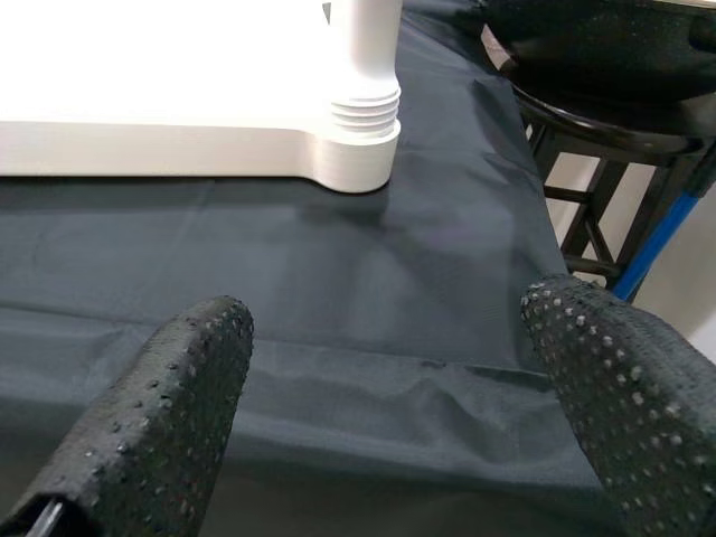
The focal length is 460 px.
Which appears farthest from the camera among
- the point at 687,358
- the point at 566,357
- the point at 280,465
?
the point at 280,465

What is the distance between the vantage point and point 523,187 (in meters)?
0.331

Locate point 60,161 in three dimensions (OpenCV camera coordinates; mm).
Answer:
(-182, -64, 272)

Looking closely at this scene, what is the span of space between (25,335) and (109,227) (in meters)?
0.072

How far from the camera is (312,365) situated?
213mm

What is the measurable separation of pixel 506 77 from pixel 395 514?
464mm

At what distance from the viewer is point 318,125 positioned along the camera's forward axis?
28.4 cm

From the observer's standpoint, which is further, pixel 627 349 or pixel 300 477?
pixel 300 477

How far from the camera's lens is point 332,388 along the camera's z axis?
204 mm

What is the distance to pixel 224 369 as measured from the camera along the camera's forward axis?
0.271 feet

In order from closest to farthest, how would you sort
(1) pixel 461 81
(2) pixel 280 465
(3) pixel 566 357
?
(3) pixel 566 357 < (2) pixel 280 465 < (1) pixel 461 81

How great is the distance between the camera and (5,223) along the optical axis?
25.3cm

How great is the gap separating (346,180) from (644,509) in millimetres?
251

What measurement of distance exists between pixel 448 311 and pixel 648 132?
1.357ft

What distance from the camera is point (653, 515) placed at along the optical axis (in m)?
0.065

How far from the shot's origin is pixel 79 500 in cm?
5.3

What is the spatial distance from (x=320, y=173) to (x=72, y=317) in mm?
162

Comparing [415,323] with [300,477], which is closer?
[300,477]

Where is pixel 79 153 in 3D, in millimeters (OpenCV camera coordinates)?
(-170, -69, 272)

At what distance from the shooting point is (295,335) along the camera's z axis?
0.727 ft

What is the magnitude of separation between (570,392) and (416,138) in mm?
313

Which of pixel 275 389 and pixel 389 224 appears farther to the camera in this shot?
pixel 389 224

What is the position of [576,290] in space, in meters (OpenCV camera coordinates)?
(0.043, 0.005, 0.089)
